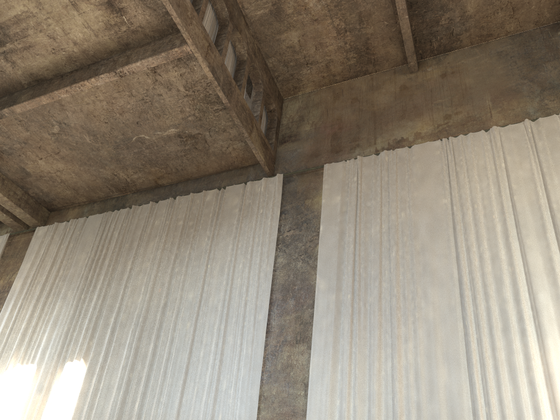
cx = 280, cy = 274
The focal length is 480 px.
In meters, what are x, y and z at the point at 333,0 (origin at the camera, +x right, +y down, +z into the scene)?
(1.16, -5.93, 10.39)

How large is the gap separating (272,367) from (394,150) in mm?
5154

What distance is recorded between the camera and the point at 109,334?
10.5 metres

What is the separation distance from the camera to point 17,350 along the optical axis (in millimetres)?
11423

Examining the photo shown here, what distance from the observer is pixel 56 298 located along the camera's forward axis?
11.8 m

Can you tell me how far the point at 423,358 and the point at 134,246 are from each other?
7.43 m

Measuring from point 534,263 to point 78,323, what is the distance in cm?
947

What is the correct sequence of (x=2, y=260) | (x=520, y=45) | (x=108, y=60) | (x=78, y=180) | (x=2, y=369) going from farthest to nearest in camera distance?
(x=2, y=260) > (x=78, y=180) > (x=2, y=369) > (x=520, y=45) > (x=108, y=60)

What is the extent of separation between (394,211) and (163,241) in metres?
5.37

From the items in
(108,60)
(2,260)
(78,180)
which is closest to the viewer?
(108,60)

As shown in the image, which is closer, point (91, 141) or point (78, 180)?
point (91, 141)

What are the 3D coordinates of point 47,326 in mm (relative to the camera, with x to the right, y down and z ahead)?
(-5544, 1233, 11450)

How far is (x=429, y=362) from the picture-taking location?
751 centimetres

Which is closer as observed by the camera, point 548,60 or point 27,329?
point 548,60

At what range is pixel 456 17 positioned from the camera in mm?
10460

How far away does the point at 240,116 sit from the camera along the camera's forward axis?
393 inches

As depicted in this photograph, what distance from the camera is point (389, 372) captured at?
7.70 meters

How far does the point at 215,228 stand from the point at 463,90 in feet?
20.3

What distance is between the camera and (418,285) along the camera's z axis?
325 inches

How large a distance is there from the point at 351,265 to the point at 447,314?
1.97 m

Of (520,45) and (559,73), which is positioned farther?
(520,45)

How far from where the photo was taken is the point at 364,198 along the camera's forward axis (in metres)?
9.70

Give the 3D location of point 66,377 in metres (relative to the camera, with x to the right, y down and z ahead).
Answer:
(-4.62, 2.21, 10.39)
